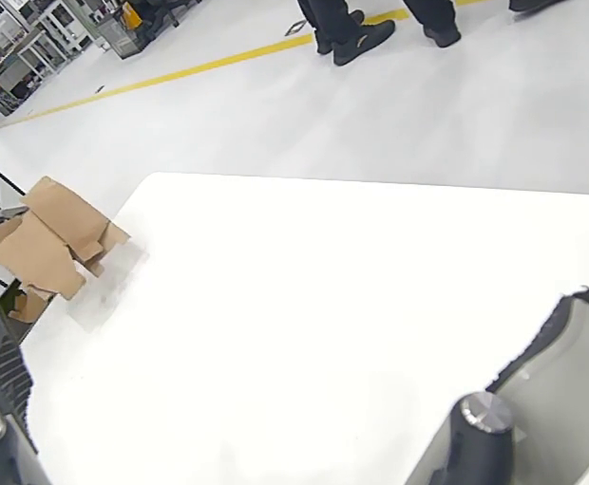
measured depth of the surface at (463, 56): 1.65 m
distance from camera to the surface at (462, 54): 1.65 m
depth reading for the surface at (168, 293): 0.57 m
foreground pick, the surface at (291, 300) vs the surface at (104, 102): The surface at (291, 300)
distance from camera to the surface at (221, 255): 0.56 m
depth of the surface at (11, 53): 4.31 m
